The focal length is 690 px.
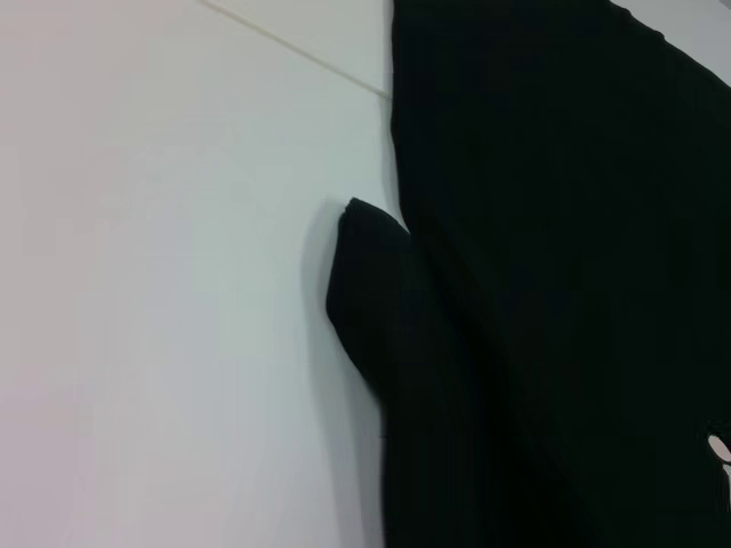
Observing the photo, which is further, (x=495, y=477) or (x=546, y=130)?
(x=546, y=130)

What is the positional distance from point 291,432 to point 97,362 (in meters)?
0.057

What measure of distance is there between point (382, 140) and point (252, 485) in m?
0.178

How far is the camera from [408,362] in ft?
0.754

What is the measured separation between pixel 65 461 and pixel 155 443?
0.022m

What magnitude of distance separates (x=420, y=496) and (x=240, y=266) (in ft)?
0.300

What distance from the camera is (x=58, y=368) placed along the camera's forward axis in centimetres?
17.6

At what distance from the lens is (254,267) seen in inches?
9.04

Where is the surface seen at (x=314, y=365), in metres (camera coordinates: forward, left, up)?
(0.220, 0.014, -0.028)

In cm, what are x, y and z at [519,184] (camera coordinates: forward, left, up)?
(35.0, -8.1, 4.7)

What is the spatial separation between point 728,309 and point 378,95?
237mm

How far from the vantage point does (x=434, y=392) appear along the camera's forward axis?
0.232 m

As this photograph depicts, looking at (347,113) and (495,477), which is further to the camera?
(347,113)

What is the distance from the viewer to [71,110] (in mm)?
225

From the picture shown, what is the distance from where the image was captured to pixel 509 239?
0.317m

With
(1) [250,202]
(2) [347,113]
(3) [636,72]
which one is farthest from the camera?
(3) [636,72]

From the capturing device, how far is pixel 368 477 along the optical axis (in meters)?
0.208

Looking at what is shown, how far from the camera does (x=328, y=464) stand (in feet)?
0.665

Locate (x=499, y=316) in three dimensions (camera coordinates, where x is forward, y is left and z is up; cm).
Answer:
(27.6, -5.6, -1.5)

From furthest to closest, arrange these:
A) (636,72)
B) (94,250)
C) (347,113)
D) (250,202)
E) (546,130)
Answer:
(636,72), (546,130), (347,113), (250,202), (94,250)

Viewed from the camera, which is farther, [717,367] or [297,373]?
[717,367]

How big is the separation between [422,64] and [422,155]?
7.4 cm

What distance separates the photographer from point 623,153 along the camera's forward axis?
44.7cm
